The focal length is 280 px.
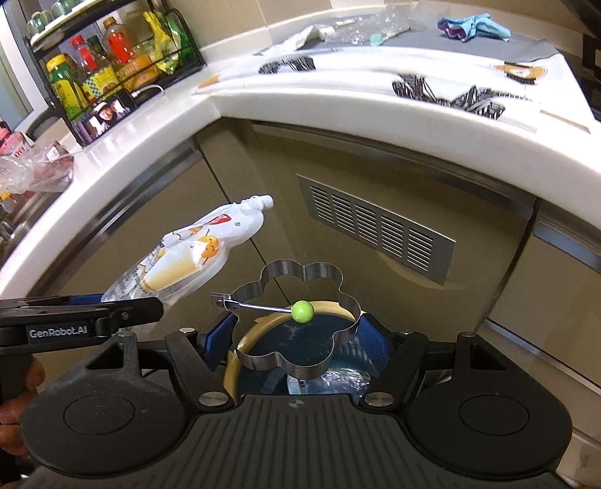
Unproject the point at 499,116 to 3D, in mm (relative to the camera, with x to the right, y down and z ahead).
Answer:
(119, -80, 120)

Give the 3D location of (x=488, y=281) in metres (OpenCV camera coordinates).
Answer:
(0.194, 0.031, 0.240)

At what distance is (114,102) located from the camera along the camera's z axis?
51.1cm

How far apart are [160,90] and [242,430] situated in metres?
0.798

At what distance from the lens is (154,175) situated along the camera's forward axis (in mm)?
340

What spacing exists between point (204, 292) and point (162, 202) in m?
0.200

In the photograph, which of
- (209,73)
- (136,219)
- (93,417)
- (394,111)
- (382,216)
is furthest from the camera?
(209,73)

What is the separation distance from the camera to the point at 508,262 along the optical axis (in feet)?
0.666

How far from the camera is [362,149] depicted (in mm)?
252

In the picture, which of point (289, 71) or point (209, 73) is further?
point (209, 73)

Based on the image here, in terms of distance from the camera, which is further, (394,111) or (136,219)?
(136,219)

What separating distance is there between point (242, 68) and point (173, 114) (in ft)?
0.378

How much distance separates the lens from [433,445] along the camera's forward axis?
0.039 metres

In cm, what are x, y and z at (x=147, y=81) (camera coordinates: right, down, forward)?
(-39.5, -44.3, 55.3)

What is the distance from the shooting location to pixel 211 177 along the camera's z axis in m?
0.407

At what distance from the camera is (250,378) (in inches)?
18.10

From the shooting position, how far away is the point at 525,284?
0.188 metres

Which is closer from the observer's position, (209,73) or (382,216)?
(382,216)

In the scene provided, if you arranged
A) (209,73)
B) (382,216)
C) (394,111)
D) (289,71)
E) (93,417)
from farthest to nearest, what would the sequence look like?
1. (209,73)
2. (382,216)
3. (289,71)
4. (394,111)
5. (93,417)

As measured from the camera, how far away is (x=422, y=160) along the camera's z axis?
20.8 centimetres

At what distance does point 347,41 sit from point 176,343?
0.435 m

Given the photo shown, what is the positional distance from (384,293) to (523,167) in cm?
33.8

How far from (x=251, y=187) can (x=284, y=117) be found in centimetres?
21.7
